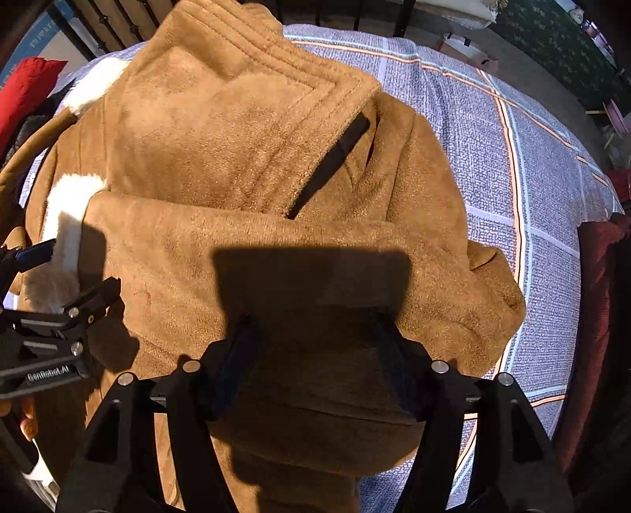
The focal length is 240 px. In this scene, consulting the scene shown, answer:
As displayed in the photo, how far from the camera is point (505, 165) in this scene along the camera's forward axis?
0.160 meters

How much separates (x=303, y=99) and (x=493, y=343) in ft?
0.548

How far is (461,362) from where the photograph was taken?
104 millimetres

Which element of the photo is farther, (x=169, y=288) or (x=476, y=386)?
(x=169, y=288)

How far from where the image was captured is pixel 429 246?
9.8cm

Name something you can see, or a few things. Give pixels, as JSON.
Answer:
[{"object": "checked bed cover", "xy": [544, 190]}]

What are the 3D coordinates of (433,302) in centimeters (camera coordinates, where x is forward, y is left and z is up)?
(9.9, -5.3, -2.1)

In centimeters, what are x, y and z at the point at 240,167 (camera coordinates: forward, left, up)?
(10.8, 3.6, 4.3)

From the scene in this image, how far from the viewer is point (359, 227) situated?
0.312ft

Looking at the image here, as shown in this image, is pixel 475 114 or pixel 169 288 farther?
pixel 475 114

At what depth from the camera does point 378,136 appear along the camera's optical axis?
127mm

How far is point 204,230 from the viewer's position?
95 millimetres

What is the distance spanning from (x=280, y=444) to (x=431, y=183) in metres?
0.164

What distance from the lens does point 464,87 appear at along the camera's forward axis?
0.558 feet

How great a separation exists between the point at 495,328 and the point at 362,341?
75 mm

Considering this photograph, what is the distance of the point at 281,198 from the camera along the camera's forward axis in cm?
10.4

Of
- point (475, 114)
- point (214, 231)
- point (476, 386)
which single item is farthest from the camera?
point (475, 114)

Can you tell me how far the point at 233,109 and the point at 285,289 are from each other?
0.099 meters
